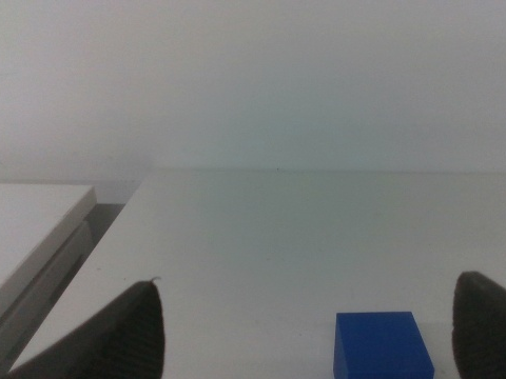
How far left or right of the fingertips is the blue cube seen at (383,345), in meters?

That's 0.052 m right.

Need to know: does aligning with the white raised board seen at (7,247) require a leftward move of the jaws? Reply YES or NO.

YES

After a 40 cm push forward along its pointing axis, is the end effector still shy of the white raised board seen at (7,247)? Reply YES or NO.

NO

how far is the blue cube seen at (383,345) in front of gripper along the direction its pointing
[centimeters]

13.7 cm along the approach axis.

